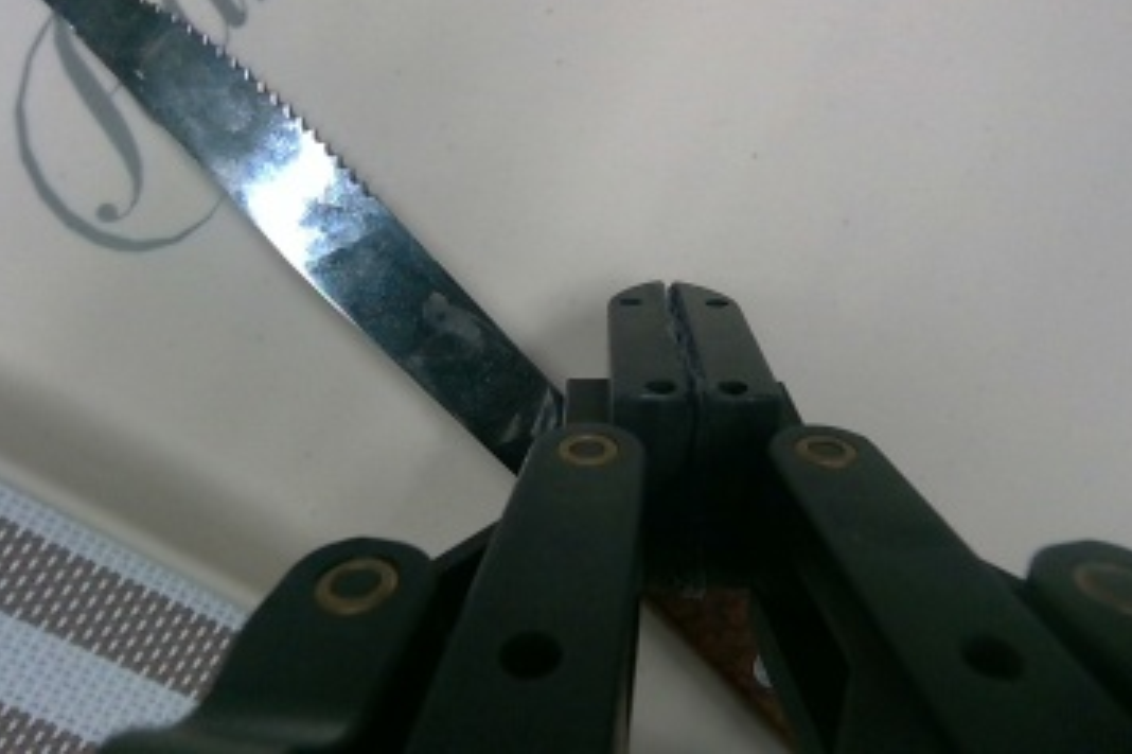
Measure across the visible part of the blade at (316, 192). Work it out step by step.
Real size ~ 1.5 cm
Edge pixels: (270, 237), (344, 167)
Apparent size = sqrt((344 - 270)**2 + (237 - 167)**2) = 102 px
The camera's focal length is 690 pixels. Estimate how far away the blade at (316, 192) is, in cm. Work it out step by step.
Depth = focal length * real size / apparent size = 690 * 1.5 / 102 = 10.1 cm
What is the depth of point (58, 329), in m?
0.098
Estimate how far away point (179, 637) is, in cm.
10.2
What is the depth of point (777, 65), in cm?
11.5
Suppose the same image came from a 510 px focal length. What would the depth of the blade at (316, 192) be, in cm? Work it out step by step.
Depth = focal length * real size / apparent size = 510 * 1.5 / 102 = 7.5 cm
